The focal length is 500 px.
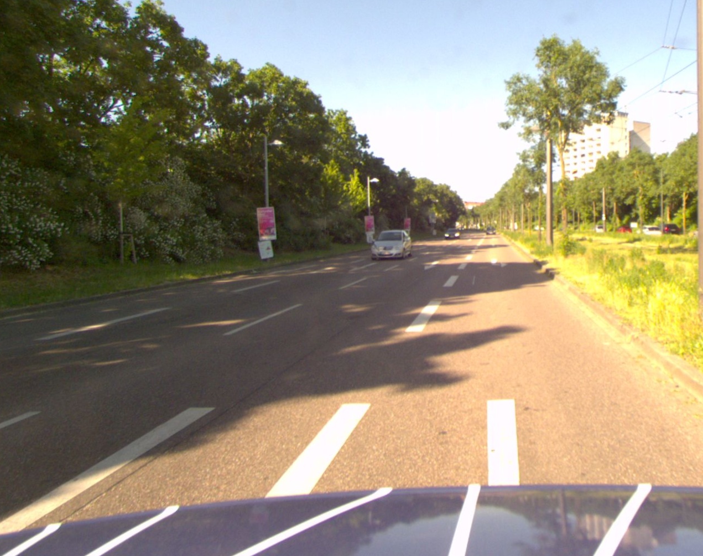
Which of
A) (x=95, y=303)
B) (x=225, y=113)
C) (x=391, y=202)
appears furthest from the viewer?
(x=391, y=202)

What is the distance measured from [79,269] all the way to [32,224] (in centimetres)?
254

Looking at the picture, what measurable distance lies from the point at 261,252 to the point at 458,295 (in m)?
15.9

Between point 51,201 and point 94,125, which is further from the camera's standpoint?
point 94,125

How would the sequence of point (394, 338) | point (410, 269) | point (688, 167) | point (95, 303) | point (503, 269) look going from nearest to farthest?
point (394, 338), point (95, 303), point (503, 269), point (410, 269), point (688, 167)

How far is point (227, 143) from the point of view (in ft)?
104

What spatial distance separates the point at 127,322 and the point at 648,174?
45042mm

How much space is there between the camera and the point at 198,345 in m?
8.71

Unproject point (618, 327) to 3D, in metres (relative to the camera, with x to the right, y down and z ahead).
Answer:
(3.96, 0.76, 6.85)

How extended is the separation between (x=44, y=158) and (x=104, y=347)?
53.0 feet

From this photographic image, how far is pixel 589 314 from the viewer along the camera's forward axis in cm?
835

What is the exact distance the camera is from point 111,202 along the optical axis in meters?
23.1

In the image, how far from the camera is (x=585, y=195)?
61.5 meters

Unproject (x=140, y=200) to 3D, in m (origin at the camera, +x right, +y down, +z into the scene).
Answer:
(-8.72, -3.51, 24.88)

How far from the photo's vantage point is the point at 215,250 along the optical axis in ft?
83.5

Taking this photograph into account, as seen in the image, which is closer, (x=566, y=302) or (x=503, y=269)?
(x=566, y=302)

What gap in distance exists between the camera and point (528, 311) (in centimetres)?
941

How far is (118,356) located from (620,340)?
7137 millimetres

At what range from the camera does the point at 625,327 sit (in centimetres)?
666

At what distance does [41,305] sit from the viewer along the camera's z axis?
14080 millimetres

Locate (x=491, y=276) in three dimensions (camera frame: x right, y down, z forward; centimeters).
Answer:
(480, -2, 1637)

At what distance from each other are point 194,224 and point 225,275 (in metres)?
7.37

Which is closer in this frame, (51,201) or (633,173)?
(51,201)
